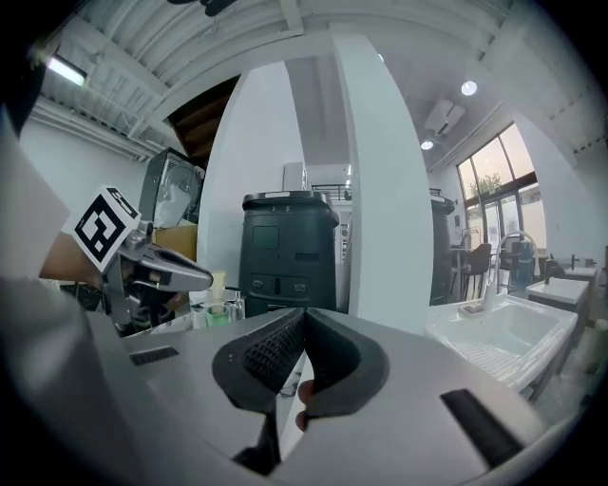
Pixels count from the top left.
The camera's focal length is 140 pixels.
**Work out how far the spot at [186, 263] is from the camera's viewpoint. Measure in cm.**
18.9 centimeters

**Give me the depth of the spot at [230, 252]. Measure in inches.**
36.6 inches

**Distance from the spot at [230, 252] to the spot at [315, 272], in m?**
0.618 meters

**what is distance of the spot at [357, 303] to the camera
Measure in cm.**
35.8 centimeters

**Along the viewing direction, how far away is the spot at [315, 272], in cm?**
71.5 centimeters

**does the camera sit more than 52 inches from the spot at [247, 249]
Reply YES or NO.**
NO

